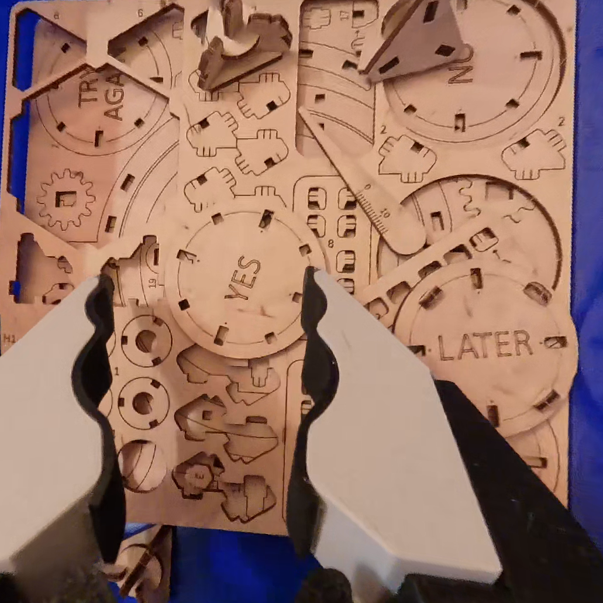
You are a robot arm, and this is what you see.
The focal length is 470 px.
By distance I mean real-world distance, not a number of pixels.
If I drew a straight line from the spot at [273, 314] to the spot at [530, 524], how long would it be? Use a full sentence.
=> The distance from the spot at [273, 314] to the spot at [530, 524] is 97 mm.
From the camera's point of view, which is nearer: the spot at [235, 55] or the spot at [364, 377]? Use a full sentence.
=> Comparing how far the spot at [235, 55] and the spot at [364, 377] are from the camera, the nearer is the spot at [364, 377].
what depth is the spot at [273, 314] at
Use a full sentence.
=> The distance from the camera to the spot at [273, 314] is 156 mm.
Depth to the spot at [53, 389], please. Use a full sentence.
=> Measured from the camera, the spot at [53, 389] is 82 mm away.
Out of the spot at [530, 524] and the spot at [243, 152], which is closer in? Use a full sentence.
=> Comparing the spot at [530, 524] with the spot at [243, 152], the nearer to the camera is the spot at [530, 524].
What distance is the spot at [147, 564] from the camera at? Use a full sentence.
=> The range from the camera to the spot at [147, 564] is 150 mm.
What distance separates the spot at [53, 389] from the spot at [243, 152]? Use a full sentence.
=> Measured point to point, the spot at [53, 389] and the spot at [243, 152] are 106 mm apart.
